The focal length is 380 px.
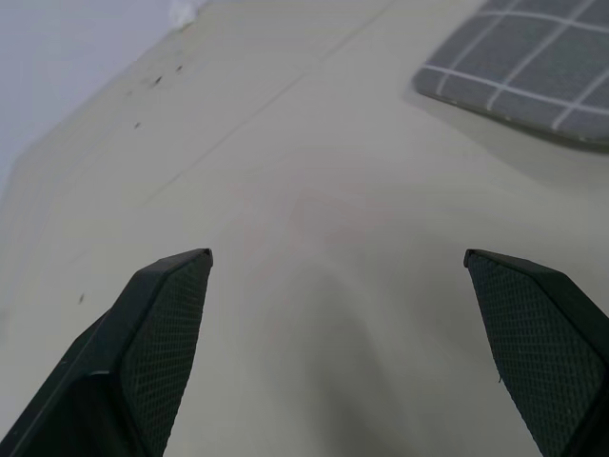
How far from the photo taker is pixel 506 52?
7.00 inches

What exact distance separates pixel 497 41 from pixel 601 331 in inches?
6.89

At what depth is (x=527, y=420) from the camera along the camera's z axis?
0.243 ft

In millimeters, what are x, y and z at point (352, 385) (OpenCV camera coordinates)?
(16, 50, 120)

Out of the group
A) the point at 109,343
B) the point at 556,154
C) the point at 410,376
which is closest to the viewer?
the point at 109,343

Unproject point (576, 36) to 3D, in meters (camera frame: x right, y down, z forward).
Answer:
(0.119, -0.085, 0.162)

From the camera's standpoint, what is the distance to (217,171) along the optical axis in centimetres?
25.3

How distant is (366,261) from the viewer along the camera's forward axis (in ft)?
0.488

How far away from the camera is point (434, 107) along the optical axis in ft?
0.604

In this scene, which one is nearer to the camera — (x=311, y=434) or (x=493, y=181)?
(x=311, y=434)

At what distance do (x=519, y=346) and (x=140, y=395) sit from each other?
0.074 metres

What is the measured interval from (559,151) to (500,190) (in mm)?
28

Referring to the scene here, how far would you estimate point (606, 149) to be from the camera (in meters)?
0.136

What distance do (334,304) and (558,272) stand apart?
8.1 centimetres

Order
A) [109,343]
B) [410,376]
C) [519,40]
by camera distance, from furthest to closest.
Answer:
[519,40]
[410,376]
[109,343]

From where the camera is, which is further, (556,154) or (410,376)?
(556,154)

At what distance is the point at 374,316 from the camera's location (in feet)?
0.432

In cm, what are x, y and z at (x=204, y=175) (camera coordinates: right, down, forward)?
(-6.9, -3.7, 25.9)

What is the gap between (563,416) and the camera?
0.065 meters

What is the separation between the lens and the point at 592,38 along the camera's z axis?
0.157 meters

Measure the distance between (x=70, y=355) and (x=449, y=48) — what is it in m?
0.221

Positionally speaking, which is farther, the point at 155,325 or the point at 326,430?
the point at 326,430

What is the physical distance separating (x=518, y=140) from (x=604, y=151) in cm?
3.0
